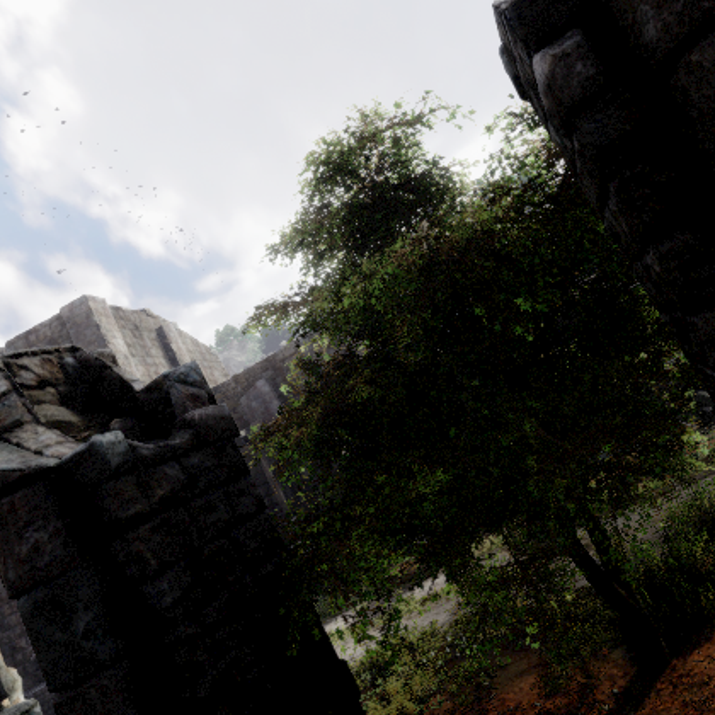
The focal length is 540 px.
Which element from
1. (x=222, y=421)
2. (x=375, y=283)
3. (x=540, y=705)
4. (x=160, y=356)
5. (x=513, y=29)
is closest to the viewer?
(x=513, y=29)

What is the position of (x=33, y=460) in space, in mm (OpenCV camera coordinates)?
(-2131, 671, 3728)

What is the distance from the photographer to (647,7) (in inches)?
78.2

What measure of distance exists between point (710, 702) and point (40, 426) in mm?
7178

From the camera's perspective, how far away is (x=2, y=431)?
13.1 ft

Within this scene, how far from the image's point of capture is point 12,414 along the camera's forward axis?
4.10m

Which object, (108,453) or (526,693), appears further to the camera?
(526,693)

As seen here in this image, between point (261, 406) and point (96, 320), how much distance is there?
307 inches

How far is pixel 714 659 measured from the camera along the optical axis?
21.4 feet

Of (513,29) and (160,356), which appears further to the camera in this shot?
(160,356)

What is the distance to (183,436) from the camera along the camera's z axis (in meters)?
4.34

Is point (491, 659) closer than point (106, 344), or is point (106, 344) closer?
point (491, 659)

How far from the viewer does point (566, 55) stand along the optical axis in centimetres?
225

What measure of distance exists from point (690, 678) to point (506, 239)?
18.9 feet

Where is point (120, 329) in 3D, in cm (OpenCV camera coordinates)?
(-1044, -129, 2451)

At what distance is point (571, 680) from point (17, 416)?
7.55 metres

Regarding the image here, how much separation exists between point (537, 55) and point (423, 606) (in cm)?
1234

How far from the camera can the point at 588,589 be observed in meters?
9.57

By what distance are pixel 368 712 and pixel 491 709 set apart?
2590 mm

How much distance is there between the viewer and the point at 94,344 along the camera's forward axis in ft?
73.9

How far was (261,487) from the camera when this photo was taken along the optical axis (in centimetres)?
2128

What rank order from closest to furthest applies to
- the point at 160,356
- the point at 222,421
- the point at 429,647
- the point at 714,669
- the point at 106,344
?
the point at 222,421 < the point at 714,669 < the point at 429,647 < the point at 106,344 < the point at 160,356

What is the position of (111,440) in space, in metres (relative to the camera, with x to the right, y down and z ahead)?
(-1.61, 0.53, 3.68)
